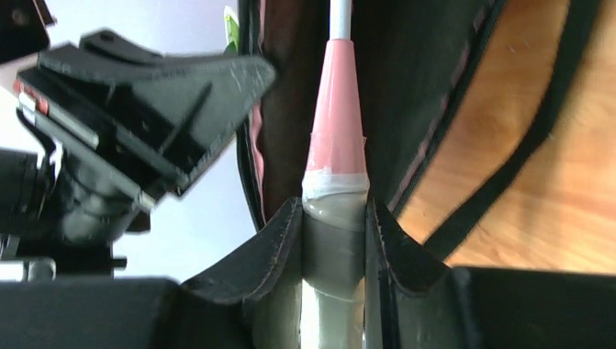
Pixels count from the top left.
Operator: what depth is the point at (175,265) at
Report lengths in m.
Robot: 0.791 m
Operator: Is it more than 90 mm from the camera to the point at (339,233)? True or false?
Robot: true
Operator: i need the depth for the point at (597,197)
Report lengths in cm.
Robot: 18.7 cm
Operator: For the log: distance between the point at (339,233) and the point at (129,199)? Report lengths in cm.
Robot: 17.3 cm
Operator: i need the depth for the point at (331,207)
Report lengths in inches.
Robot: 5.0 in
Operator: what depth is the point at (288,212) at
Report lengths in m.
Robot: 0.126 m
